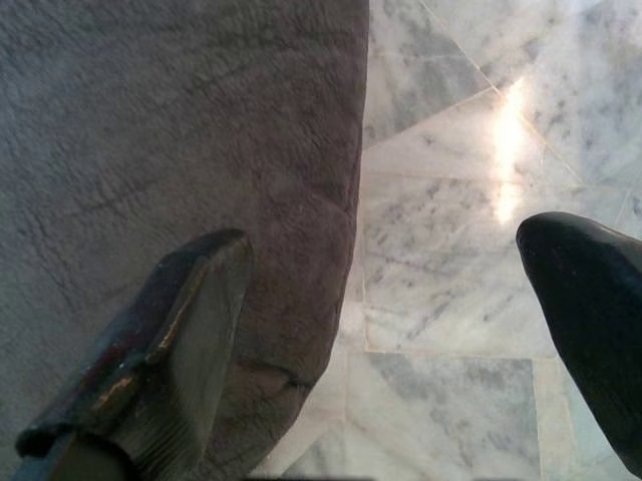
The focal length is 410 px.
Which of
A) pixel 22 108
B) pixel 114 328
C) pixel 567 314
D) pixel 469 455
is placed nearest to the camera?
pixel 114 328

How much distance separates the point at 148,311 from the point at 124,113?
7.1 centimetres

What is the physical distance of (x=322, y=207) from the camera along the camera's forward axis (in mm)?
125

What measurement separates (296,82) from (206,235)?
0.060m

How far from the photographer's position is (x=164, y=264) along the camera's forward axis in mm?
75

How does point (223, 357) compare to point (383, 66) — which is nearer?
point (223, 357)

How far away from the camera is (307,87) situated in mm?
124

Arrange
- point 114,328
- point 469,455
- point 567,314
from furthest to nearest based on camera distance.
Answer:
1. point 469,455
2. point 567,314
3. point 114,328

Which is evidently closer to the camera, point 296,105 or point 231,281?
point 231,281

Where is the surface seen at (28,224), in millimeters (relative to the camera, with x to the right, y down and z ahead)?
(-78, -2, 108)

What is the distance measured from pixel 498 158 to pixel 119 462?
2.443ft

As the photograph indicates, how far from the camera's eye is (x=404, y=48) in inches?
28.32

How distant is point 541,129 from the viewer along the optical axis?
28.54 inches

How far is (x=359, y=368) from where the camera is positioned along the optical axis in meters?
0.617

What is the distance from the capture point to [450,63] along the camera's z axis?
2.383 ft

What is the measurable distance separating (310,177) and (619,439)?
0.093 m

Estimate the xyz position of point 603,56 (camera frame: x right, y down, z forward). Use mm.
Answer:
(544, -335, 780)

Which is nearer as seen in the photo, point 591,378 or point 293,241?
point 591,378

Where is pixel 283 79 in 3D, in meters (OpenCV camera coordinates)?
(-0.011, -0.046, 0.122)

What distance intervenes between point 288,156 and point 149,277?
0.204 feet

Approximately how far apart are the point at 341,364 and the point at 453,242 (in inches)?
10.52

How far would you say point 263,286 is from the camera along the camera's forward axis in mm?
136

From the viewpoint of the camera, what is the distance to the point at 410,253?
652 millimetres
